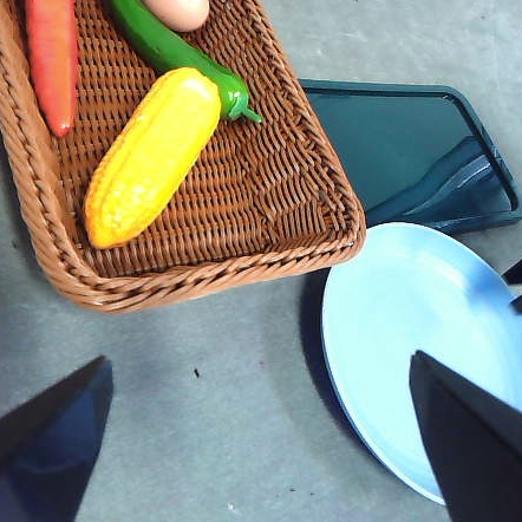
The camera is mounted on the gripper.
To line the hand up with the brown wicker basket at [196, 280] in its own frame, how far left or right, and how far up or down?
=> 3.4 cm to the left; 4.2 cm down
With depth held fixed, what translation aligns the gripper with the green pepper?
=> 7.3 cm to the left; 7.1 cm up
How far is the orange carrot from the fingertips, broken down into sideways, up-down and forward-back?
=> 12.9 cm to the left; 7.7 cm up; 24.7 cm forward
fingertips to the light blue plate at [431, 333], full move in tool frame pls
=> 12.8 cm to the right; 14.0 cm down; 25.5 cm forward
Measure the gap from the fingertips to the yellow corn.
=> 20.4 cm
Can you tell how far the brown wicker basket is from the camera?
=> 26.7 cm
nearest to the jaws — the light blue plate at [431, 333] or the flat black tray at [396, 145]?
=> the light blue plate
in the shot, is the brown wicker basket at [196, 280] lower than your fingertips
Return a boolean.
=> false
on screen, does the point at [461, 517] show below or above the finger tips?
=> below
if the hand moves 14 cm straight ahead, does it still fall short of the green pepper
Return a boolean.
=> true
